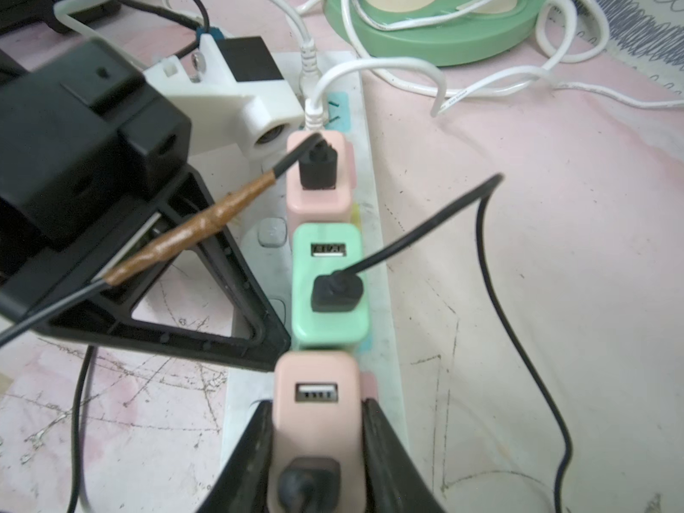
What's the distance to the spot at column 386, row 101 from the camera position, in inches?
9.4 inches
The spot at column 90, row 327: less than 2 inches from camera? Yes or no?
No
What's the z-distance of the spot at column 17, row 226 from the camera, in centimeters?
6.7 centimeters
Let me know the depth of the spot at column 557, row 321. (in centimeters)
18.0 centimeters
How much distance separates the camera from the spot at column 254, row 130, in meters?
0.136 meters
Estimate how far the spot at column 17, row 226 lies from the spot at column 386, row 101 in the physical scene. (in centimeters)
23.8 centimeters
